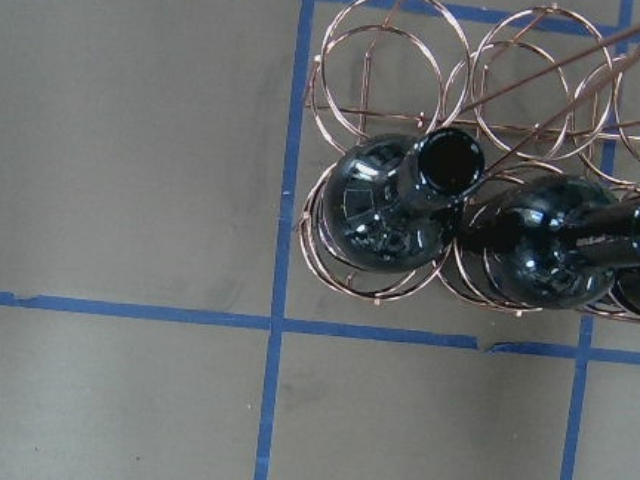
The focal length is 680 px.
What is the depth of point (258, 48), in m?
0.489
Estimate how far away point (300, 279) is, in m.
0.507
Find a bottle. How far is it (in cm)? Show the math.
Pixel: (380, 187)
Edges: (335, 165), (460, 221)
Apparent size = sqrt((460 - 335)^2 + (221 - 165)^2) = 137 px
True size: about 7.1 cm
Distance = focal length * true size / apparent size = 680 * 7.1 / 137 = 35.2 cm
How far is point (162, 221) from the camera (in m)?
0.496
